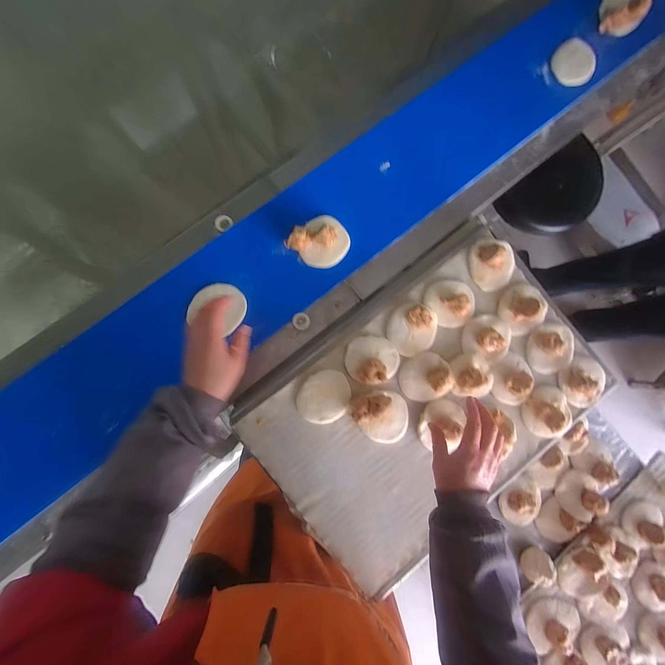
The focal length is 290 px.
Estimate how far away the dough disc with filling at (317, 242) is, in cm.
51.4
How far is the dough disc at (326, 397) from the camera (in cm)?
49.6
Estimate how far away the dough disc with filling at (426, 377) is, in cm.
50.3
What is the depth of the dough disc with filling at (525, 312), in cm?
52.3
